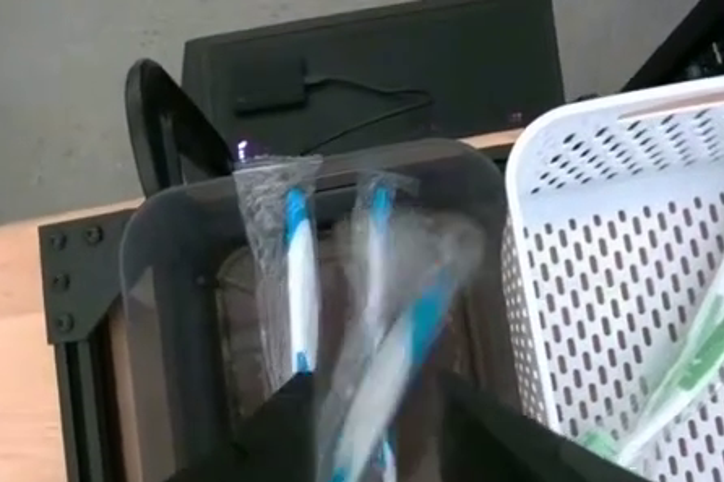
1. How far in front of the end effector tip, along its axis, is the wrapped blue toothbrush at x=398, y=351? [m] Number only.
0.090
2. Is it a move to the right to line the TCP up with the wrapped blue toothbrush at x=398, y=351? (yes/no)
Yes
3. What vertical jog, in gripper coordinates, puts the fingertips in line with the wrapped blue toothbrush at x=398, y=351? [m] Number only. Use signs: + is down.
0.035
